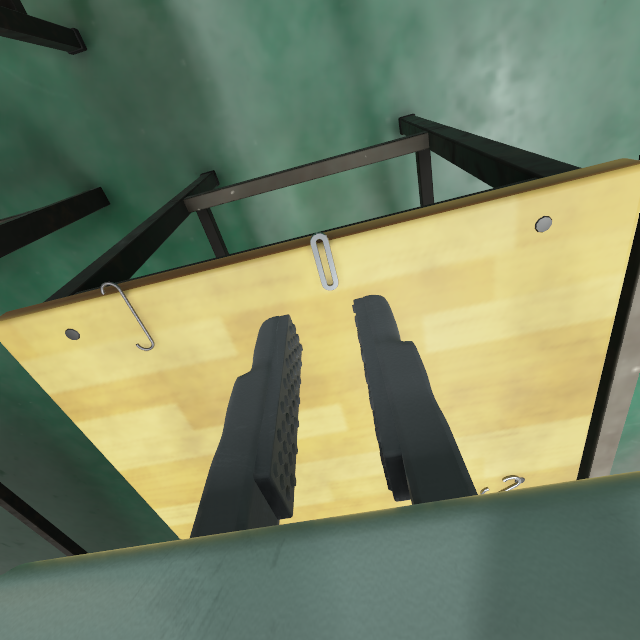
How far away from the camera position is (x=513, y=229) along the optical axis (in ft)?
0.535

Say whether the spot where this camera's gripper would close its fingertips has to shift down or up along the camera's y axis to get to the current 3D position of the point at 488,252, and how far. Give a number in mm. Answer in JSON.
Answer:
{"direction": "up", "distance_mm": 25}

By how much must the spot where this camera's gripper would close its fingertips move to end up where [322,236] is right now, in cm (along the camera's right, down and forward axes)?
(-0.1, -3.1, 2.8)

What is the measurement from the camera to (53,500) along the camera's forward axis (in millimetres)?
1056

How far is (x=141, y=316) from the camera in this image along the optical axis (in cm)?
18.7

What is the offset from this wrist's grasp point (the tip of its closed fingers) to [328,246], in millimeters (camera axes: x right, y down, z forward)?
(2, -27, 30)

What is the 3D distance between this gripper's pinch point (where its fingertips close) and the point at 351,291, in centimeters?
4.8

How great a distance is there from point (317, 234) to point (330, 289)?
3.0 cm

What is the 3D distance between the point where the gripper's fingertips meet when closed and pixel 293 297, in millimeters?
50

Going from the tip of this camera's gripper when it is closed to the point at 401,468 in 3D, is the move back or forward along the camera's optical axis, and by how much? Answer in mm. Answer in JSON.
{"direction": "back", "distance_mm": 70}

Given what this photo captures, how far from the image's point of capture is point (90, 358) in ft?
0.661

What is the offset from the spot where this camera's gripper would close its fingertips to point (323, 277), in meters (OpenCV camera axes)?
(0.000, -0.013, 0.039)

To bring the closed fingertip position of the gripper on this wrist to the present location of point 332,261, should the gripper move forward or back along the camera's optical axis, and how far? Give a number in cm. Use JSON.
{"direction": "forward", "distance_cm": 3.4}

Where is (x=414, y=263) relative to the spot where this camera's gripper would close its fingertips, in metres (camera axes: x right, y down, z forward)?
(0.045, -0.020, 0.037)

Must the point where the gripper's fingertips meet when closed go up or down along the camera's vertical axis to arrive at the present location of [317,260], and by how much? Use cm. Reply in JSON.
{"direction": "up", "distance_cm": 2.1}

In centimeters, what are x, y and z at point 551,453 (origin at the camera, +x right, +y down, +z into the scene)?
(16.8, 9.7, 25.1)

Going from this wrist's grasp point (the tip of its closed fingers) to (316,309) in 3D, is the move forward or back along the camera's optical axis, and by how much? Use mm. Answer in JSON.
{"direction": "forward", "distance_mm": 51}

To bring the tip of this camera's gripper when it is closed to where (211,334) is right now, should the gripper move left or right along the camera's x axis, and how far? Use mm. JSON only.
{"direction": "left", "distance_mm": 63}
